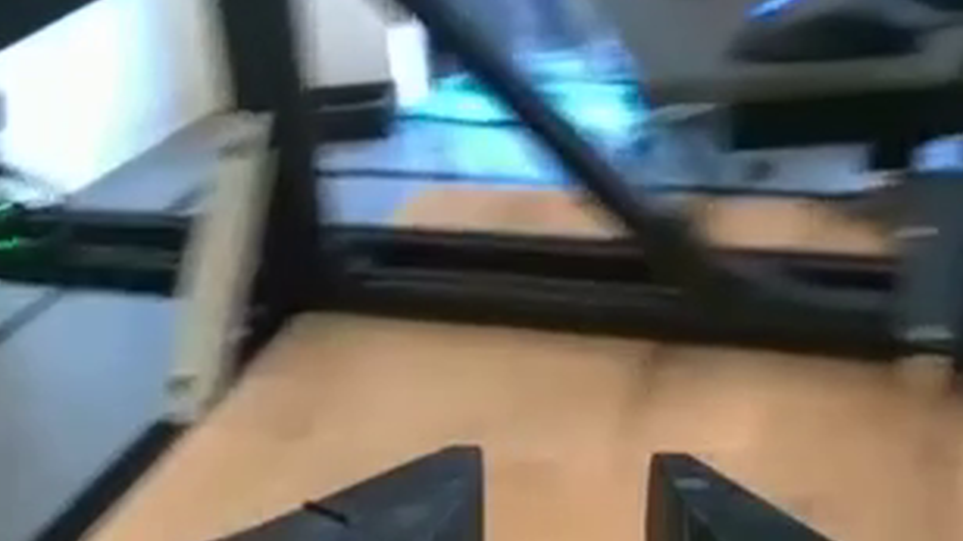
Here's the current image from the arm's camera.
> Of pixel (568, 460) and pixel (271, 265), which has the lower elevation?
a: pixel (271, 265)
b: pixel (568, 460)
b: pixel (568, 460)
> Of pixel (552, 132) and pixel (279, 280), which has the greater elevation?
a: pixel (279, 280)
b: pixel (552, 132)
b: pixel (552, 132)
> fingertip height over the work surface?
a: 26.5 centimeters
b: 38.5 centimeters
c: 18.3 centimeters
c: 18.3 centimeters
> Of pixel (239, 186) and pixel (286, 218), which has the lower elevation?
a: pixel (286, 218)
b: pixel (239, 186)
a: pixel (286, 218)
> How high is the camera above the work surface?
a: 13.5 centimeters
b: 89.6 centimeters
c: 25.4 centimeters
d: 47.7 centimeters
c: 25.4 centimeters
